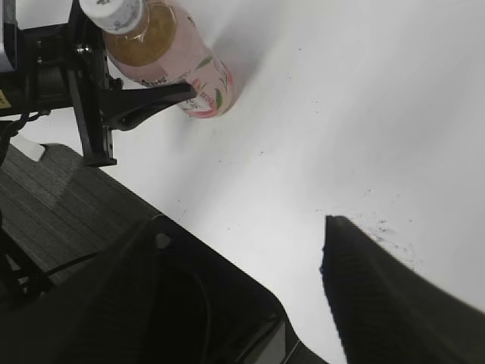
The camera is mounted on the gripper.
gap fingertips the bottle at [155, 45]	18 centimetres
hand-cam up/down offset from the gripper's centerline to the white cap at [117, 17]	up 6 centimetres
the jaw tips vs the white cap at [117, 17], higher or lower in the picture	lower
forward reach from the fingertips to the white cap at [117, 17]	14 centimetres
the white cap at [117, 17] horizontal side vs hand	left
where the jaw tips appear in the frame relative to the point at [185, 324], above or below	above
